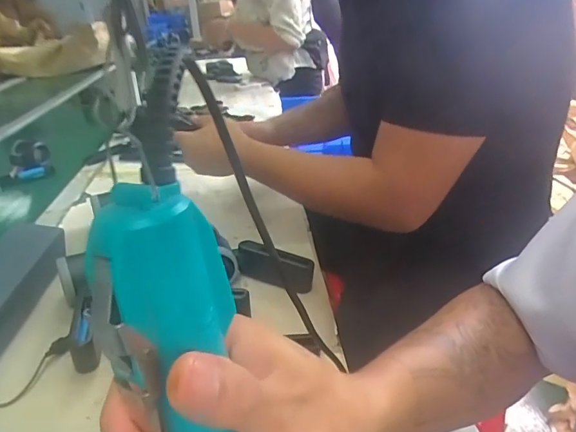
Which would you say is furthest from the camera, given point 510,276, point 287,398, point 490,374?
point 510,276

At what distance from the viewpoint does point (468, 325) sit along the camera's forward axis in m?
0.334

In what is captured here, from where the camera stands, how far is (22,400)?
423 mm

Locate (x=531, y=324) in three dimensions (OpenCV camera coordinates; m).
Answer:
(0.187, 0.083, 0.338)

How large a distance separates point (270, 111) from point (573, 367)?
1.365 meters

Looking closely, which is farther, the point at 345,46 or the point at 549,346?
the point at 345,46

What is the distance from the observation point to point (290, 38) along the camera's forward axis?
1497 mm

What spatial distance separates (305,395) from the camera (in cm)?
19.3

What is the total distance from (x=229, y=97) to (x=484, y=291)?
131.4cm

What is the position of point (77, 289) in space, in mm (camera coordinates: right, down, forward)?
(-250, 88, 522)

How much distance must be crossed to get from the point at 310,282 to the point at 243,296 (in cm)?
10.0

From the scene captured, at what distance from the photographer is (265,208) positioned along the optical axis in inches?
28.57

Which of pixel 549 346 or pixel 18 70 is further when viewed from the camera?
pixel 18 70

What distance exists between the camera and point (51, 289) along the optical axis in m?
0.565

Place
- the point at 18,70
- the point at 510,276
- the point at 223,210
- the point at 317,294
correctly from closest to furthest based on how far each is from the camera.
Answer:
the point at 510,276, the point at 317,294, the point at 223,210, the point at 18,70

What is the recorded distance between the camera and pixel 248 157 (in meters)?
0.603

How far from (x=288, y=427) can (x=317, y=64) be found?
169.6 cm

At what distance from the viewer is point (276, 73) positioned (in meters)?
1.714

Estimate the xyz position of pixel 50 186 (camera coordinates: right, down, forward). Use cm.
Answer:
(-51.6, -6.4, 95.6)

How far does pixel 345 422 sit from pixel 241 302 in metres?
0.283

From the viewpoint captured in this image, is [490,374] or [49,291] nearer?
[490,374]

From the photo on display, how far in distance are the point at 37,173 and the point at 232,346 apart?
0.893 metres

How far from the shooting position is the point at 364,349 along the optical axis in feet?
2.091
